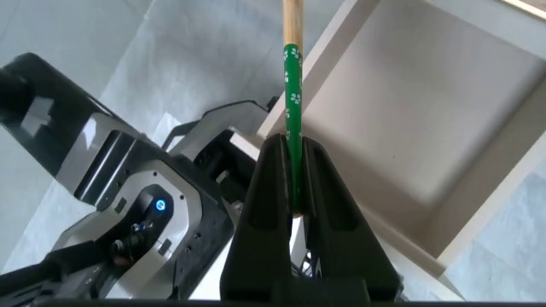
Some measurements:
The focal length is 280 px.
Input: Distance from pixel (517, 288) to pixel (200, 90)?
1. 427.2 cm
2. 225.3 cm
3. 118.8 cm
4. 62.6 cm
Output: 3
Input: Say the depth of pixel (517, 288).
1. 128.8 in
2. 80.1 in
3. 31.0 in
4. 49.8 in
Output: 3
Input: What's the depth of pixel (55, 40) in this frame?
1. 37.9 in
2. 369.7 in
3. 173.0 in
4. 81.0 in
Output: 1
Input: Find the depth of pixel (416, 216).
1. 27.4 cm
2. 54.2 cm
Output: 2
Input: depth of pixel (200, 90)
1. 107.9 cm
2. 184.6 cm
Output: 1
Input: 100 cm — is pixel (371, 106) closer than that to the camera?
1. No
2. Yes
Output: 2
